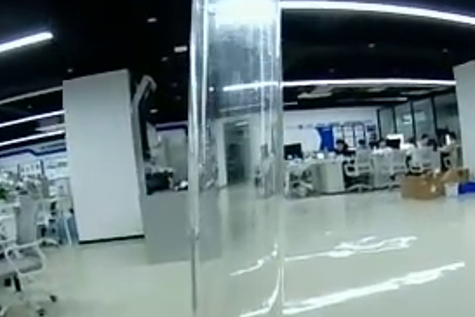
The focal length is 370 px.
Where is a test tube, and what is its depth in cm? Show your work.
Location: (234, 175)
Opposite edges: (194, 290), (280, 290)
Span in pixels = 280 − 194 = 86 px
Physical span ≈ 2.1 cm
Distance from the camera = focal length × physical span / span in pixels = 370 × 2.1 / 86 = 9.0 cm
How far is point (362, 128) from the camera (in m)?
5.493
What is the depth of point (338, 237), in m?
3.908
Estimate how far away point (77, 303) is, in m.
2.687
